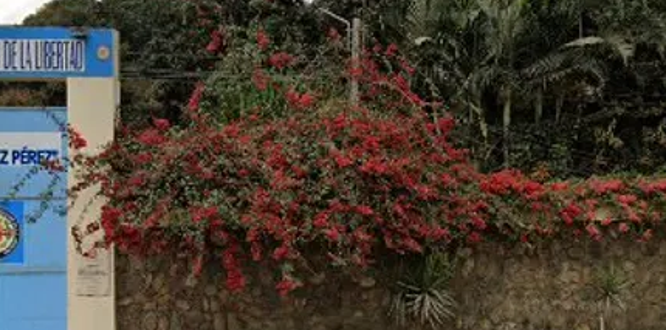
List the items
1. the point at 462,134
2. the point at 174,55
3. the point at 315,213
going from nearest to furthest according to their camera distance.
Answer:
the point at 315,213
the point at 462,134
the point at 174,55

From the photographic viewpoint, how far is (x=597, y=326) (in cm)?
989

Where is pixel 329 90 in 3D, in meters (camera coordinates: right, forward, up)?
(-0.04, 10.44, 0.89)

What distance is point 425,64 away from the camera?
19178 mm

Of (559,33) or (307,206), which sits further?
(559,33)

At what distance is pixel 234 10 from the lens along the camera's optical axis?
27.0 metres

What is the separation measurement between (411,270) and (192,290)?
2.39 m

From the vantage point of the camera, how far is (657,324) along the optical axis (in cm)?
1007

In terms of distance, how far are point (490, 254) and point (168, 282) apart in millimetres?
3615

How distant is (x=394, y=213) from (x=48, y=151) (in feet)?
12.3

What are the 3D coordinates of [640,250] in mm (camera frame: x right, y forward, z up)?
(3653, 10025, -1012)

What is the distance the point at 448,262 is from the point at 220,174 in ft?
8.72

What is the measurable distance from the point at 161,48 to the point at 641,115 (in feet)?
57.2

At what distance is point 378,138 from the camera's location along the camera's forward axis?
8.85 metres

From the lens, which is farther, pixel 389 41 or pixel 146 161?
pixel 389 41

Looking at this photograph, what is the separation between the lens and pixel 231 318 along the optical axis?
9.63 meters

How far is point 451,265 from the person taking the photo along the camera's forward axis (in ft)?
31.1

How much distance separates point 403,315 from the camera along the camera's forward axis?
928 centimetres

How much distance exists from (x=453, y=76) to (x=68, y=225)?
11.6 m

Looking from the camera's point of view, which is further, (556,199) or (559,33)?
(559,33)

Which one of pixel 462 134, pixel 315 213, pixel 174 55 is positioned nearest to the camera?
pixel 315 213

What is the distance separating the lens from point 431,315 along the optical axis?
922 centimetres

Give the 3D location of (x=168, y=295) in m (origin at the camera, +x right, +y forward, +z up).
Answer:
(-1.79, 9.58, -1.42)
